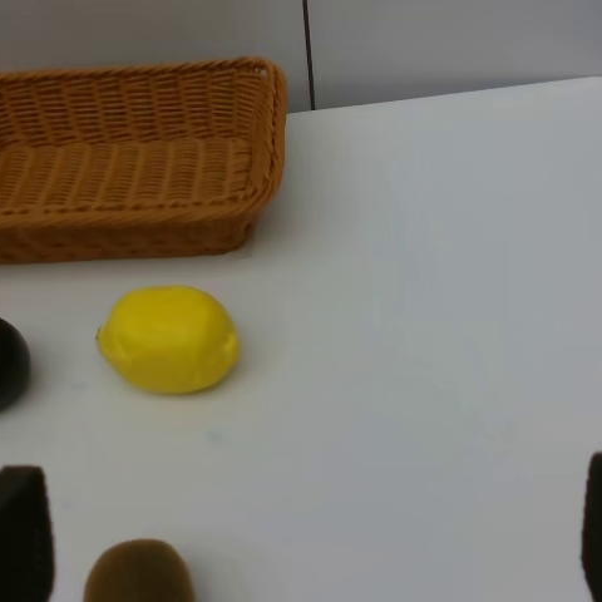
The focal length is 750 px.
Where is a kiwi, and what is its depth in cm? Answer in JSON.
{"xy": [141, 572], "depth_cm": 34.6}
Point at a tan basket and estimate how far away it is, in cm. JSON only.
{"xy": [92, 240], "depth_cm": 52.3}
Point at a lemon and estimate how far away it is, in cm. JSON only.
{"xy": [168, 340], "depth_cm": 43.5}
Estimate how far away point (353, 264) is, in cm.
53.5
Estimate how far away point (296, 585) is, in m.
0.39
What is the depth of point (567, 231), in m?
0.54
